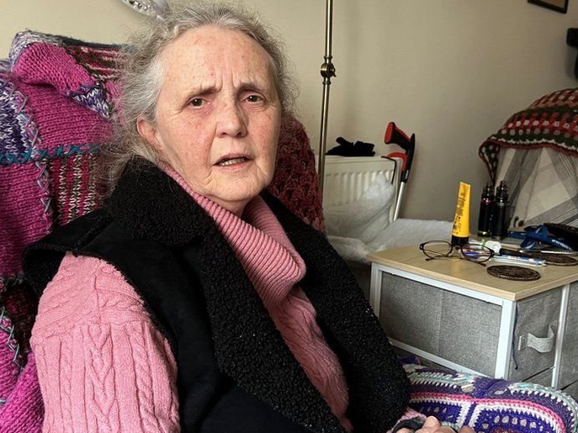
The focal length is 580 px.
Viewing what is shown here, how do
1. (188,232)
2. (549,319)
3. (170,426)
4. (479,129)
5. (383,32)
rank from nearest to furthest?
(170,426) → (188,232) → (549,319) → (383,32) → (479,129)

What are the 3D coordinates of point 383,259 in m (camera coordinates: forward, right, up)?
(1.45, 0.23, -0.11)

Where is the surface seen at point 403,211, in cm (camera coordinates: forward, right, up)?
(240, 47, 2)

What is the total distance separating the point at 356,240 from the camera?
5.42 feet

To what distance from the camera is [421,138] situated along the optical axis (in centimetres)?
241

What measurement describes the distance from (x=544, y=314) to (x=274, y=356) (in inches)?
32.5

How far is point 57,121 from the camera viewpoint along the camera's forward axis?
868 mm

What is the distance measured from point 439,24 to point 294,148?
4.42 ft

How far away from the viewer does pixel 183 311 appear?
2.34 ft

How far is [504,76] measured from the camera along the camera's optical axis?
277 cm

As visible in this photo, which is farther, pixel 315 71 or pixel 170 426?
pixel 315 71

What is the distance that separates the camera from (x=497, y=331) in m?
1.26

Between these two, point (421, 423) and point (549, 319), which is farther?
point (549, 319)

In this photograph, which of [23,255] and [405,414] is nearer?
[23,255]

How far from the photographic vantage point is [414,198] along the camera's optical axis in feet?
8.00

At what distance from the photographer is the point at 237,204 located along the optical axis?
2.84ft

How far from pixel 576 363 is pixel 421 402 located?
24.0 inches

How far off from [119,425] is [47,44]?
61 centimetres

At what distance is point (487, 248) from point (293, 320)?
2.51 ft

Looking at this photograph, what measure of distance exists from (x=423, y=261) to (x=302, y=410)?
79 centimetres

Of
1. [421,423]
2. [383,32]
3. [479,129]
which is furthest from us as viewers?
[479,129]

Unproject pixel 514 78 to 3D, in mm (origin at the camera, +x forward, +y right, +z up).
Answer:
(2825, 1074, 659)

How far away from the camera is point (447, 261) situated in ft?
4.73
